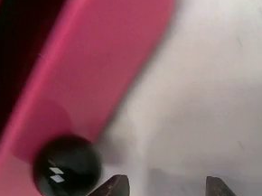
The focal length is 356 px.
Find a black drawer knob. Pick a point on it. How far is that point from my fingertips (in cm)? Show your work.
Where the fingertips would meet: at (165, 184), depth ≈ 14.9 cm
Black drawer knob: at (66, 169), depth ≈ 14.0 cm
Ahead = object depth - fingertip depth = 14.0 - 14.9 = -0.9 cm
Right of the fingertips ≈ -3.9 cm
Down from the fingertips ≈ -0.7 cm
Distance = √(ahead² + right² + down²) = √((-0.9)² + (-3.9)² + (-0.7)²) = 4.1 cm
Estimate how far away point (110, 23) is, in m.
0.123
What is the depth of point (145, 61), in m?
0.165
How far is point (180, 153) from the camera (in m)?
0.160
